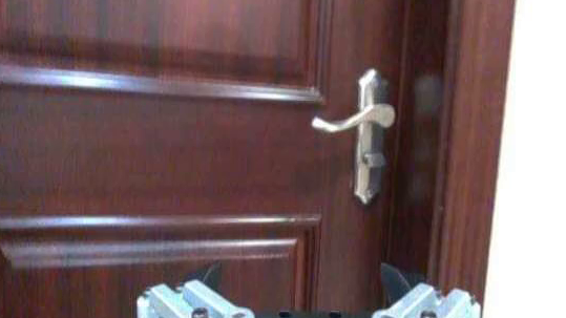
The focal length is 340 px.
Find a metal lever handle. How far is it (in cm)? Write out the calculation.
Position in the image: (379, 113)
Edge pixels: (312, 122), (394, 114)
Apparent size = sqrt((394 - 312)^2 + (122 - 114)^2) = 82 px
True size ≈ 11.2 cm
Depth = focal length * true size / apparent size = 340 * 11.2 / 82 = 46.4 cm
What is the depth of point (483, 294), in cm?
43.7
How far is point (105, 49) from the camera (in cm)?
40.4
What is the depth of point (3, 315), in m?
0.405
